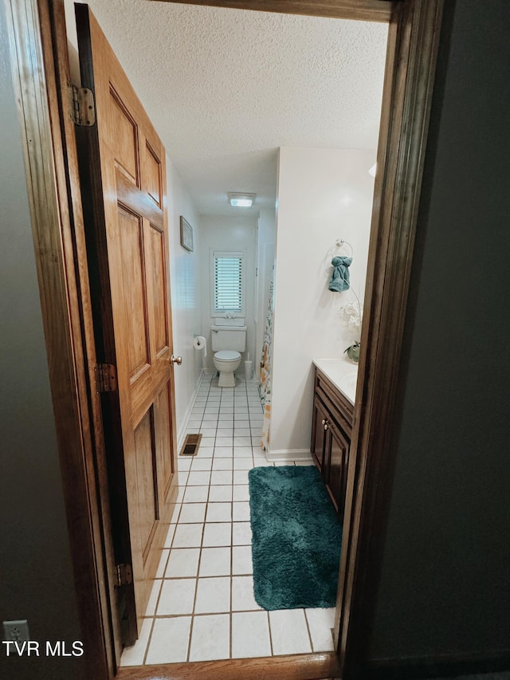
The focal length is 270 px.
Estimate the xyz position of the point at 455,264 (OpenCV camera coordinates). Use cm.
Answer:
(55, -21, 75)

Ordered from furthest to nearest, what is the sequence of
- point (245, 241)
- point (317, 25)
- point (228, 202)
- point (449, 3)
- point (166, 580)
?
point (245, 241) → point (228, 202) → point (166, 580) → point (317, 25) → point (449, 3)

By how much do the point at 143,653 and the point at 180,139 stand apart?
2.73 meters

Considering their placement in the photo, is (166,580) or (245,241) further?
(245,241)

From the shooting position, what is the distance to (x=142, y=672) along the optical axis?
3.34 feet

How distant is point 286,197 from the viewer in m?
2.01

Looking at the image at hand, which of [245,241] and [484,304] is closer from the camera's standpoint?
[484,304]

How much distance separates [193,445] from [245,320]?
2316mm

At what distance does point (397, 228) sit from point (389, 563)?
108 centimetres

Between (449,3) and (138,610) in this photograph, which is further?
(138,610)

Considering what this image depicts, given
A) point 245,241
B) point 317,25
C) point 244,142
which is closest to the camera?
point 317,25

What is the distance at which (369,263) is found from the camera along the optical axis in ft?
2.68

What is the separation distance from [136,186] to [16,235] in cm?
56

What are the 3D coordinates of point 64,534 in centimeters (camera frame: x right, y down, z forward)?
(-59, 60, 84)

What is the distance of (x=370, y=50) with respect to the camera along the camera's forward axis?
3.61ft

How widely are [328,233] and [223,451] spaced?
2016 millimetres

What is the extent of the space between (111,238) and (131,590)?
131cm

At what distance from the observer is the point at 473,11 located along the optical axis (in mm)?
644

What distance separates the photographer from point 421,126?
0.69m

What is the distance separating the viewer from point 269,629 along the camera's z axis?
117 cm

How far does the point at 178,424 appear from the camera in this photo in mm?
2543

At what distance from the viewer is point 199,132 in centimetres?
176

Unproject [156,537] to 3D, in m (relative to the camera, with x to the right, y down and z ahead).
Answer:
(-0.50, 1.01, 1.38)
